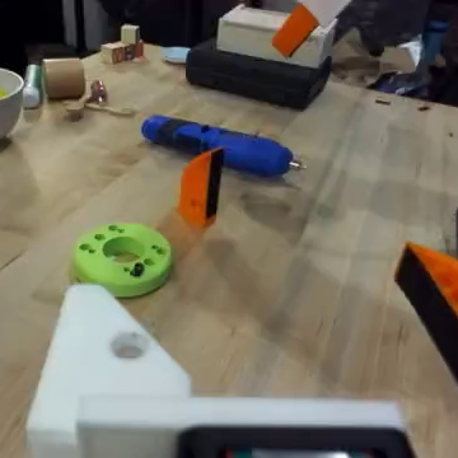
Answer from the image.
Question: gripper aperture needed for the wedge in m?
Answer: Somewhere near 0.041 m.

